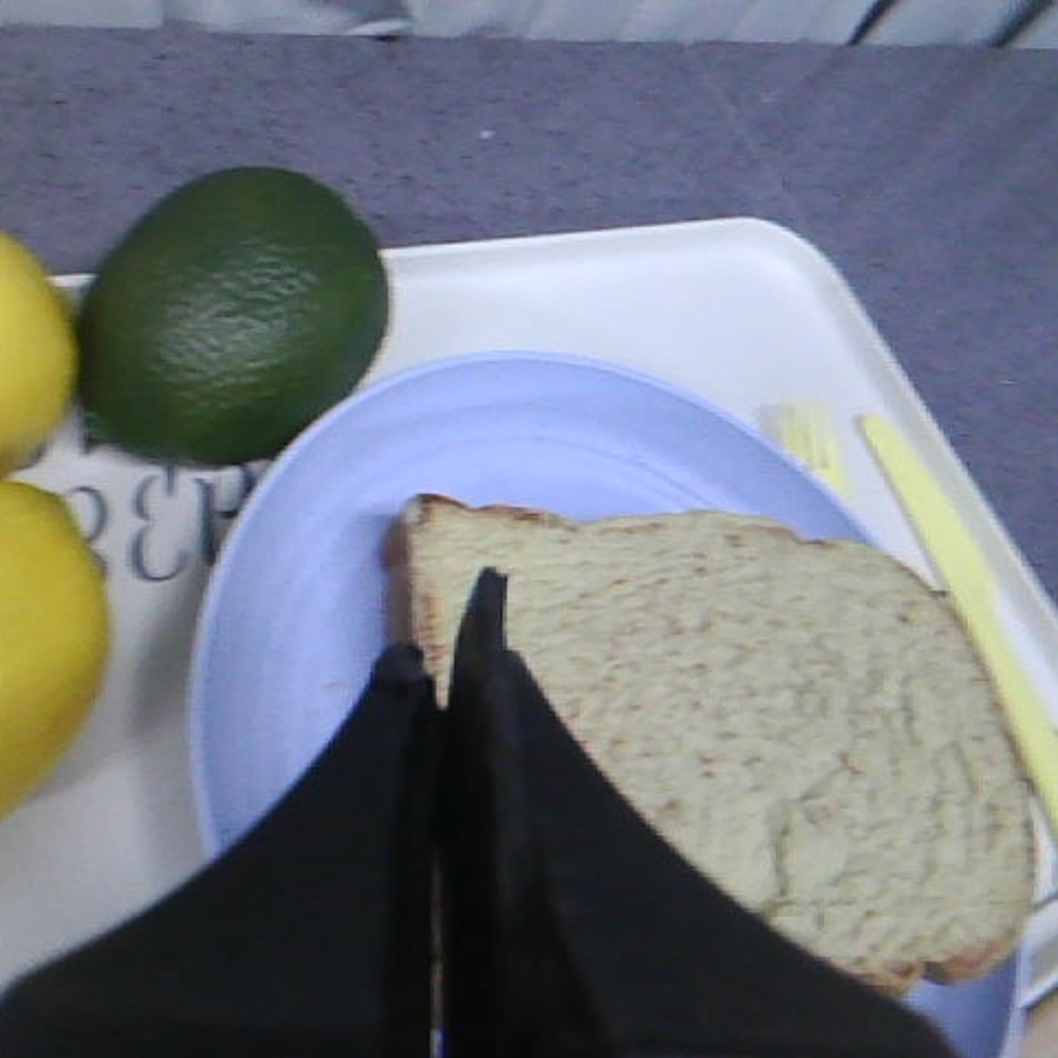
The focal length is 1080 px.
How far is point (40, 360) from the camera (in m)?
0.230
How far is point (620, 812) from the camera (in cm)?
8.6
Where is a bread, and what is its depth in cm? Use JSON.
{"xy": [776, 693], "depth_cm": 25.1}
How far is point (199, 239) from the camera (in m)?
0.253
